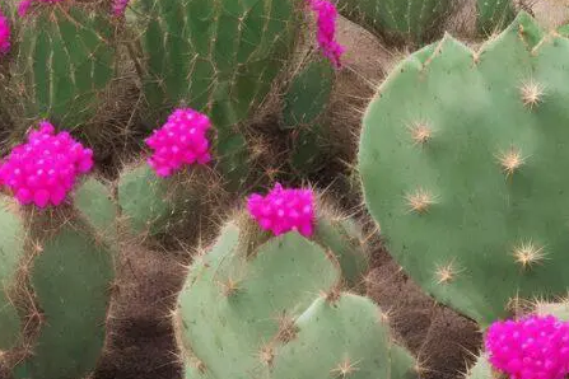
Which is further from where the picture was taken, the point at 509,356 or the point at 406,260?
the point at 406,260

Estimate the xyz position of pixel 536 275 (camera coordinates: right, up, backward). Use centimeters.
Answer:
(69, -24, -330)

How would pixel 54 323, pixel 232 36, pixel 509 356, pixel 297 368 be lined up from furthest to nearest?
pixel 232 36 > pixel 54 323 > pixel 297 368 > pixel 509 356

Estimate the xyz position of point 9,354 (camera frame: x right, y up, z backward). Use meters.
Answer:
(-0.79, -0.47, -3.39)

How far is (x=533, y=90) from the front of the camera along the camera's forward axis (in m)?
3.14

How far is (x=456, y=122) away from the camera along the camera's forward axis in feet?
10.6

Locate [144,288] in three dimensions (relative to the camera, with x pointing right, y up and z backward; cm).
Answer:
(-51, -36, -429)

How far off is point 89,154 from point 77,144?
0.06m

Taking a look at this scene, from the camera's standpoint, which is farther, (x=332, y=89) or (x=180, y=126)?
(x=332, y=89)

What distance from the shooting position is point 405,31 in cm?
621

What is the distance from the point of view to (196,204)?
13.4 feet

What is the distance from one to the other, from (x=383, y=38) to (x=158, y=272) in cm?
265

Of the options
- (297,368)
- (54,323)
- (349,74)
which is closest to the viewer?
(297,368)

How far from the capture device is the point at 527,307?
11.0 ft

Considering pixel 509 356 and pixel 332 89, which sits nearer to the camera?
pixel 509 356

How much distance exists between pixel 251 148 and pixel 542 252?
161 centimetres

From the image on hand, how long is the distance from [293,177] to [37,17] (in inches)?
51.3

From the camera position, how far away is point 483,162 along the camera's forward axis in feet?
10.6

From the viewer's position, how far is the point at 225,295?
10.0ft

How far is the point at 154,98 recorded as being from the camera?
4646mm

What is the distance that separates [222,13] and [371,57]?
229 cm

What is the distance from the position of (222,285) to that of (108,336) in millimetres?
658

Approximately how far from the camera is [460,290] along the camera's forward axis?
11.1 ft
